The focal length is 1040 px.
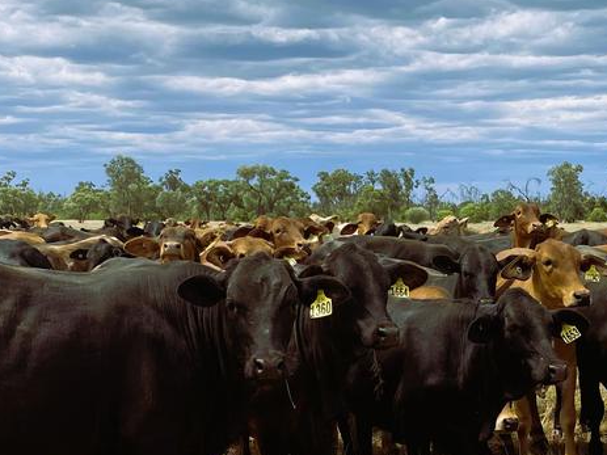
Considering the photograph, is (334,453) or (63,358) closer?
(63,358)

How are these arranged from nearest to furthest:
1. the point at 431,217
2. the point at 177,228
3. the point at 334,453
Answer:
the point at 334,453 < the point at 177,228 < the point at 431,217

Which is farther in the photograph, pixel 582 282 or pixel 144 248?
pixel 144 248

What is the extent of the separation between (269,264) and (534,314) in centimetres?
231

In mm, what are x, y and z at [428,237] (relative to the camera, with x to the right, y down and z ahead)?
(2044, 173, 16881)

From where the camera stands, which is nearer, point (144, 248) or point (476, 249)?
point (476, 249)

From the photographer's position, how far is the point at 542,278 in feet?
32.6

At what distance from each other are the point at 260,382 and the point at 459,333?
2.38m

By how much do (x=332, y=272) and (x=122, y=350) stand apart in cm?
187

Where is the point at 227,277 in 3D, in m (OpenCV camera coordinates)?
(-0.45, 0.30, 6.48)

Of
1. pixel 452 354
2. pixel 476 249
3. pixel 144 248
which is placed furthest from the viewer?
pixel 144 248

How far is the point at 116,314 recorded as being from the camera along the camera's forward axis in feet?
20.4

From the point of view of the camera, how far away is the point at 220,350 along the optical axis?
639 centimetres

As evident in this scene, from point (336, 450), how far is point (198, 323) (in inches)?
138

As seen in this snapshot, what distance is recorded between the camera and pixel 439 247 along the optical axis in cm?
1426

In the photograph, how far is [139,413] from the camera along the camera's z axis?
6071 mm

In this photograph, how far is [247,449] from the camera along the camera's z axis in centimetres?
906

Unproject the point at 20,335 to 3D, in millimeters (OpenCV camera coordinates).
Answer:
(-1538, 585, 6026)

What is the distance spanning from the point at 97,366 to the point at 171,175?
6773 centimetres

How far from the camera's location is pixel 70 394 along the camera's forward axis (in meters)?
6.03

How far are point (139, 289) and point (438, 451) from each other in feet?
11.7

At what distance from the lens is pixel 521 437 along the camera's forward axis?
9107 mm

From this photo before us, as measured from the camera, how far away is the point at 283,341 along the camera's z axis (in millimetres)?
6192
